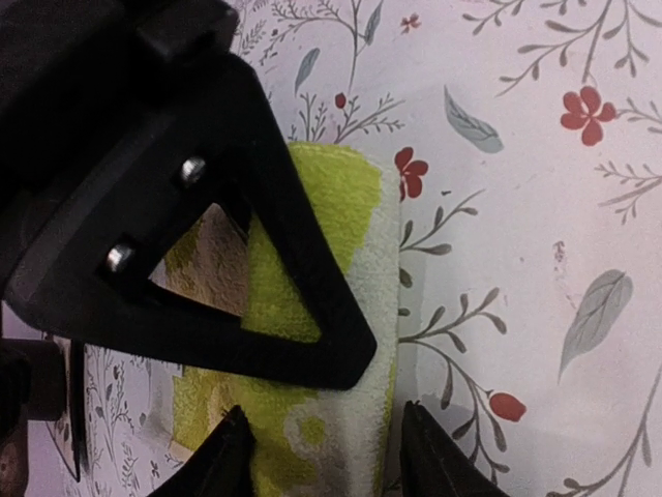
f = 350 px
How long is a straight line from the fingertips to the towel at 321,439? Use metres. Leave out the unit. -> 0.014
